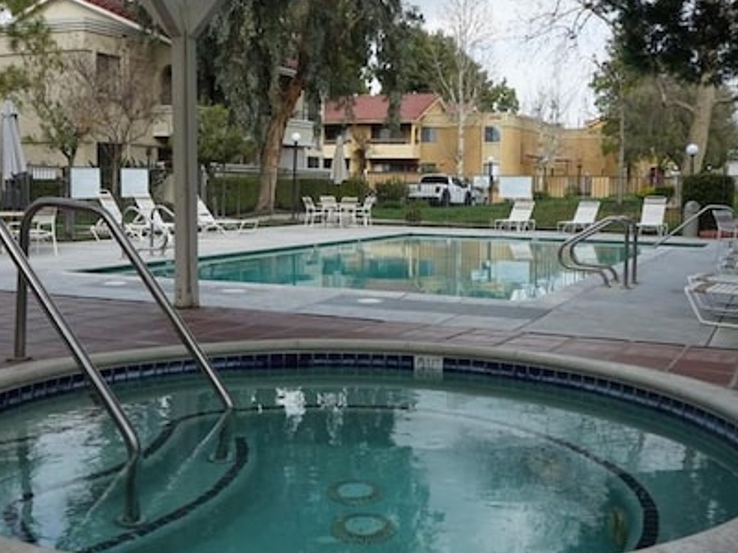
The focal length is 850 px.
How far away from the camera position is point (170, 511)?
136 inches

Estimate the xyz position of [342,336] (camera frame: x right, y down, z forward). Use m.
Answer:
(-0.19, 0.42, 6.05)

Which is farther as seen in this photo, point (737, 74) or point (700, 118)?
point (700, 118)

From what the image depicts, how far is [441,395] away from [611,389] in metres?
1.00

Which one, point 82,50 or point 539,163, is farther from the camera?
point 539,163

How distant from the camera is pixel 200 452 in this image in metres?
4.21

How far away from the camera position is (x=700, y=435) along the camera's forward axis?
433cm

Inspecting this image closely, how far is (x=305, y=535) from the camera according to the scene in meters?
3.31

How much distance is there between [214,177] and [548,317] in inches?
737

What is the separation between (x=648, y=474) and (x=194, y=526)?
2.09 m

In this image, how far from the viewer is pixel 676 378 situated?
4745 millimetres

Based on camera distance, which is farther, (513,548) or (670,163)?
(670,163)

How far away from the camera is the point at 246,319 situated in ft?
21.9

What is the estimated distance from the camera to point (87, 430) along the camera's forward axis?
14.5ft

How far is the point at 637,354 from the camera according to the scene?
17.9 ft

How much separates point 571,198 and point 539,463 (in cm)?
3043

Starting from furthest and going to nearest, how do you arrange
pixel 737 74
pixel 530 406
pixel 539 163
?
1. pixel 539 163
2. pixel 737 74
3. pixel 530 406

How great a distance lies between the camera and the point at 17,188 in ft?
52.3

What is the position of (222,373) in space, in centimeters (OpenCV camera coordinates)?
(-94, 62, 545)

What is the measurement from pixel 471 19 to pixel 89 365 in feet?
108

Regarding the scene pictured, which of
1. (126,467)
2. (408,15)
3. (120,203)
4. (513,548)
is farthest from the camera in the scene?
(408,15)

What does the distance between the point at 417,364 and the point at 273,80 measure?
61.9 ft

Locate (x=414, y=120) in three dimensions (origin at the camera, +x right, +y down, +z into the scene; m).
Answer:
(2.40, -8.29, 44.96)
